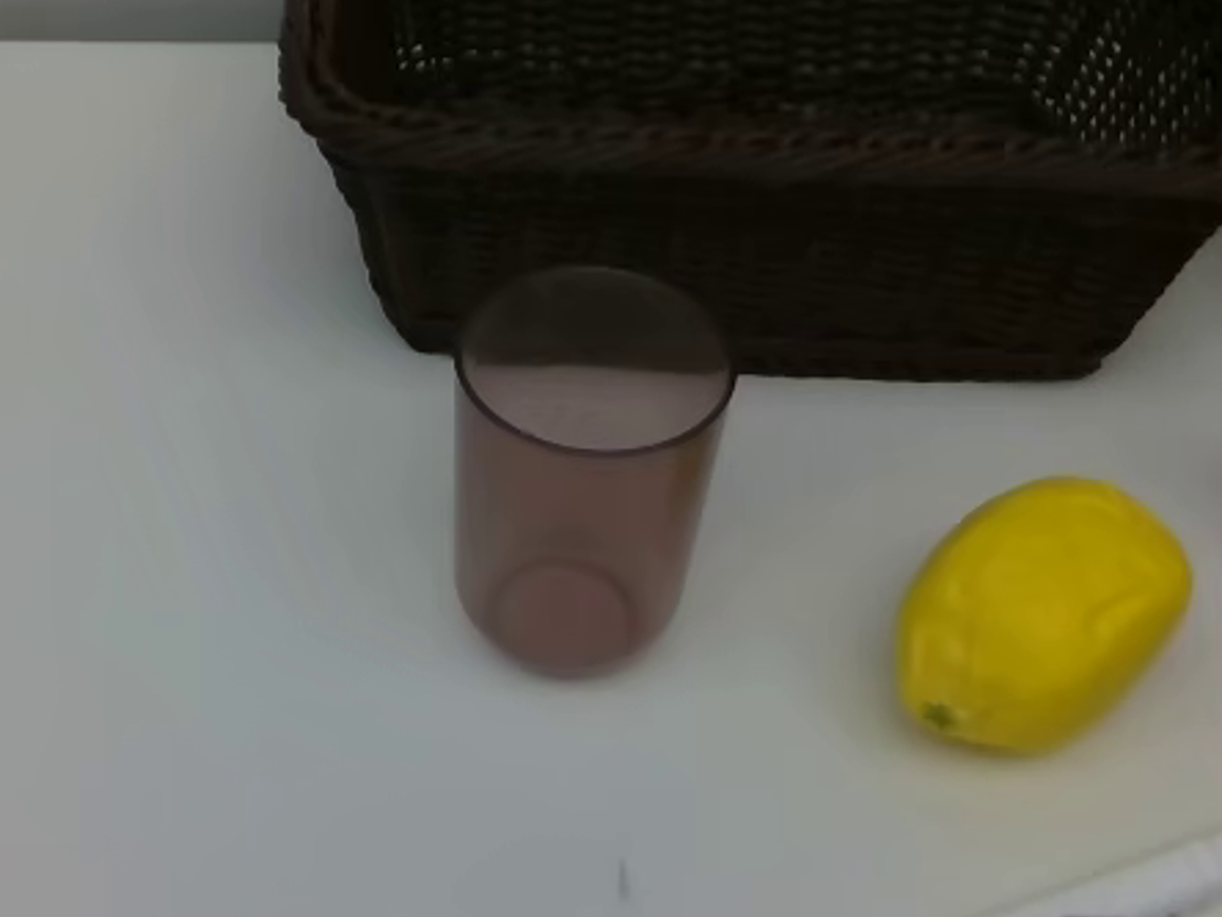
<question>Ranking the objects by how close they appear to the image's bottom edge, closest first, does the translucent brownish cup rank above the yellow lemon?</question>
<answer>no</answer>
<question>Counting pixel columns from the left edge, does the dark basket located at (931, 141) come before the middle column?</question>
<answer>no</answer>
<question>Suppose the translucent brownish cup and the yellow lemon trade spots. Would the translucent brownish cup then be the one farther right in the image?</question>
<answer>yes</answer>
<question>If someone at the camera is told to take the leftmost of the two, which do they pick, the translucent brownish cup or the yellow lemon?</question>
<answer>the translucent brownish cup</answer>
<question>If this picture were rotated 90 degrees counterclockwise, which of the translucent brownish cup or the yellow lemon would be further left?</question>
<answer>the translucent brownish cup</answer>
